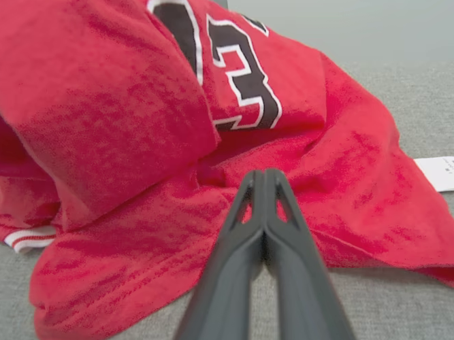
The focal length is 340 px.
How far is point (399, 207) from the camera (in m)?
0.171
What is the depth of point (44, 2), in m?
0.105
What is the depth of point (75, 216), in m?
0.136
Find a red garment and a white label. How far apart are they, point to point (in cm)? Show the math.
Red garment: pixel (84, 115), depth ≈ 11.1 cm
White label: pixel (446, 171), depth ≈ 20.1 cm
Difference in the image plane ≈ 17.5 cm
Depth difference = 20.1 - 11.1 = 9.0 cm
Straight-line distance = √(difference in the image plane² + depth difference²) = √(17.5² + 9.0²) = 19.7 cm
